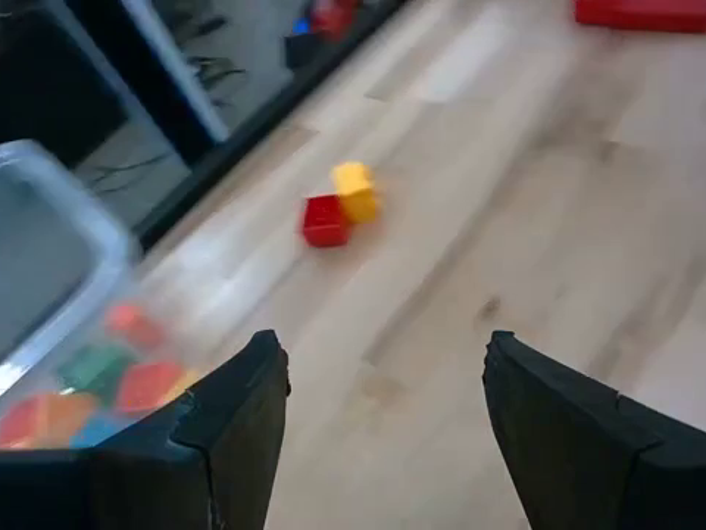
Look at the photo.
The camera depth at the surface at [56, 25] is two hundred four centimetres.
The camera is separated from the surface at [511, 298] by twenty-nine centimetres.
In the depth comparison of the surface at [322, 451] and the surface at [147, 311], the closer one is the surface at [322, 451].
As the crow flies, the surface at [56, 25] to the surface at [414, 64] is two hundred twenty-five centimetres.
